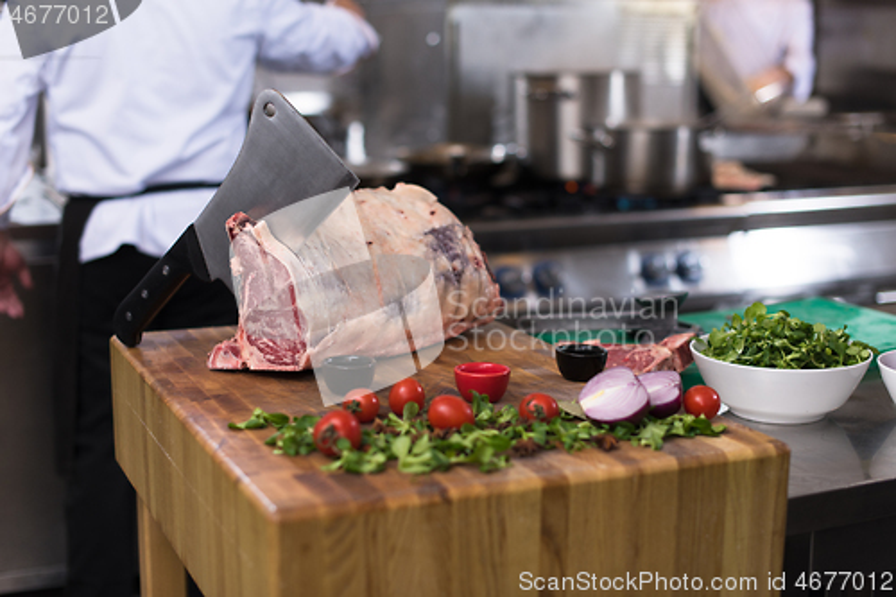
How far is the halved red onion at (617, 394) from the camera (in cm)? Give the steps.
Opposite edges: (578, 398), (649, 398)
True span ≈ 8.2 cm
Span in the image = 649 - 578 = 71 px
Focal length ≈ 900 px
Distance = focal length * true span / span in the image = 900 * 8.2 / 71 = 103.9 cm
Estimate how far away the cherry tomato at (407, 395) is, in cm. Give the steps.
Opposite edges: (401, 380), (401, 416)
True span ≈ 4.5 cm
Span in the image = 416 - 380 = 36 px
Distance = focal length * true span / span in the image = 900 * 4.5 / 36 = 112.5 cm
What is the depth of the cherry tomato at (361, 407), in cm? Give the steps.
Opposite edges: (342, 405), (379, 405)
True span ≈ 4.5 cm
Span in the image = 379 - 342 = 37 px
Distance = focal length * true span / span in the image = 900 * 4.5 / 37 = 109.5 cm
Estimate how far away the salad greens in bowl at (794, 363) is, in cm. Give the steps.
Opposite edges: (692, 342), (853, 391)
True span ≈ 22.8 cm
Span in the image = sqrt((853 - 692)^2 + (391 - 342)^2) = 168 px
Distance = focal length * true span / span in the image = 900 * 22.8 / 168 = 122.1 cm
